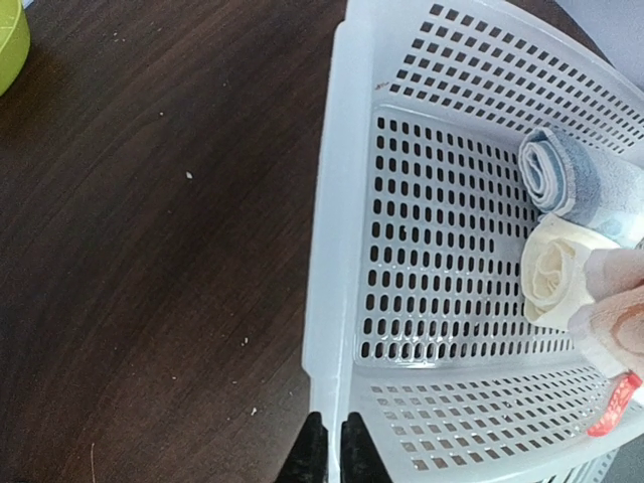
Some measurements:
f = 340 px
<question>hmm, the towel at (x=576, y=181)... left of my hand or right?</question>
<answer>Right.</answer>
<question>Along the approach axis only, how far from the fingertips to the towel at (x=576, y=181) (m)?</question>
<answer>0.141 m from the fingertips.</answer>
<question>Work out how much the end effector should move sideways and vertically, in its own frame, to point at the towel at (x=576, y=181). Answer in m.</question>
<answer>It's 0.176 m right and 0.051 m up in the gripper's frame.</answer>
